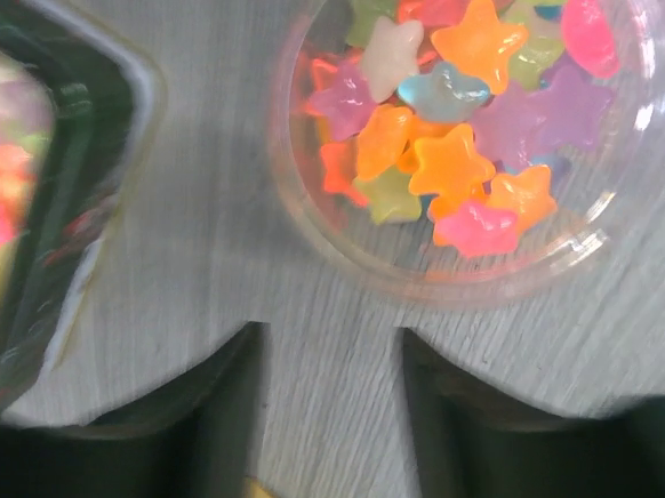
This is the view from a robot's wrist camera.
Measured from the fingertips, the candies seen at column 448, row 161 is 0.066 meters away.
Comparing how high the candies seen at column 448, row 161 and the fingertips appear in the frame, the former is higher.
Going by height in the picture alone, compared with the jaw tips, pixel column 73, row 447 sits lower.
